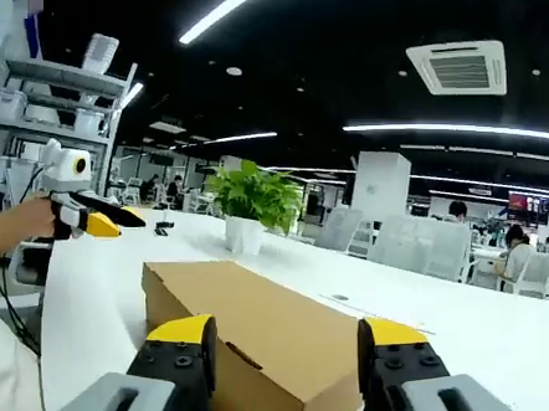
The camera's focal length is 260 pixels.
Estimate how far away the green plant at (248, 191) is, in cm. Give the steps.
Actual size ≈ 33.9 cm
Opposite edges: (212, 179), (299, 208)
Size in pixels = √((299 - 212)² + (208 - 179)²) = 92 px
Distance from the camera = focal length × actual size / size in pixels = 260 × 33.9 / 92 = 95.8 cm
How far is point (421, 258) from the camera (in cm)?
104.8
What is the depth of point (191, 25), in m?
2.202
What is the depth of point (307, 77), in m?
3.187
